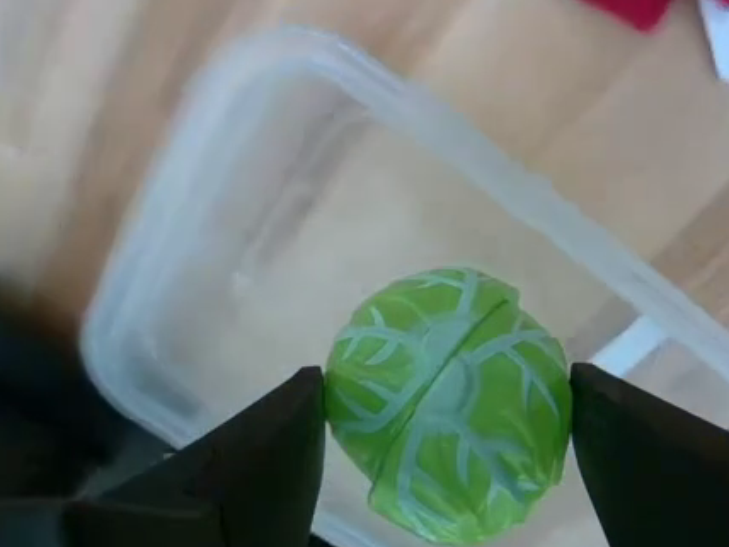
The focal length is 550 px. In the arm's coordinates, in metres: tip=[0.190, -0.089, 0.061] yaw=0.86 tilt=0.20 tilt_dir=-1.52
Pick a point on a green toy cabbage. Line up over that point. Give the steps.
Green toy cabbage: at (450, 430)
Where the gripper would land: (445, 391)
Offset right in the picture ≈ 0.002 m
Offset up in the picture ≈ 0.003 m
Picture right, in the arm's axes = (cos(yaw), sin(yaw)) = (cos(0.86), sin(0.86)) = (0.652, 0.758)
Picture up, in the arm's axes = (-sin(yaw), cos(yaw)) = (-0.758, 0.652)
Move = offset right * picture right + offset up * picture up = 0.002 * (0.652, 0.758) + 0.003 * (-0.758, 0.652) = (-0.001, 0.003) m
New position = tip + move = (0.190, -0.089) + (-0.001, 0.003) = (0.189, -0.086) m
Length of the move = sqrt((-0.001)^2 + 0.003^2) = 0.003 m
Lined up before the move (within 0.02 m)? 0.003 < 0.02, so yes
